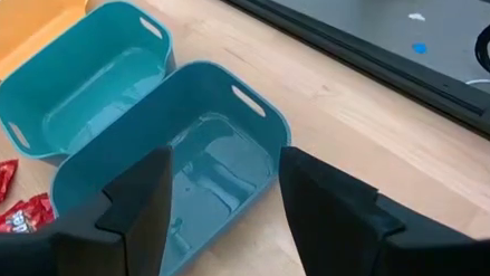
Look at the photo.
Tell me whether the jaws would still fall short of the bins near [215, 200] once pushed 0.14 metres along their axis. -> yes
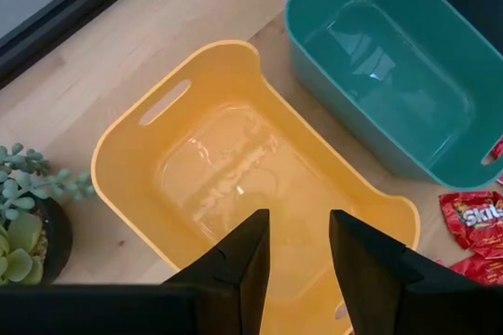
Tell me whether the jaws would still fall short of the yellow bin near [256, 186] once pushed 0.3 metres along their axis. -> no
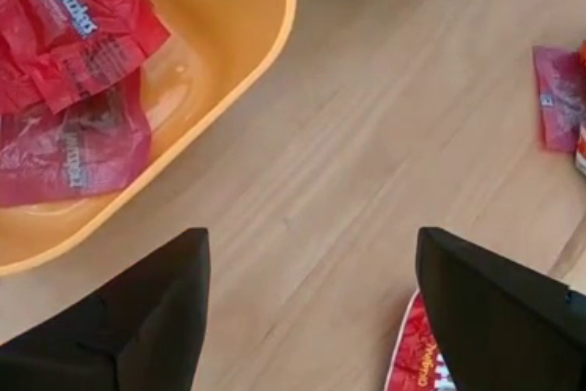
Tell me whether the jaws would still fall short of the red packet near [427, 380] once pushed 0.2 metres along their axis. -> no
